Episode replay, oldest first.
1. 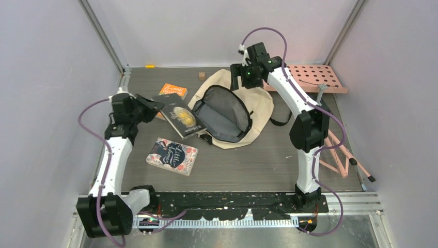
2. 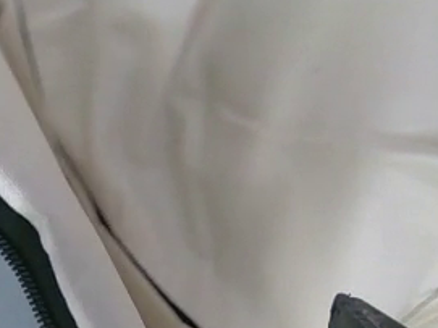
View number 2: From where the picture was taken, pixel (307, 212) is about 0.26 m away.
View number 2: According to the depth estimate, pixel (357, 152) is 0.25 m from the camera.
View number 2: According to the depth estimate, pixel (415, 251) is 0.25 m from the camera.
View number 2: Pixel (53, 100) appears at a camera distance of 0.27 m.
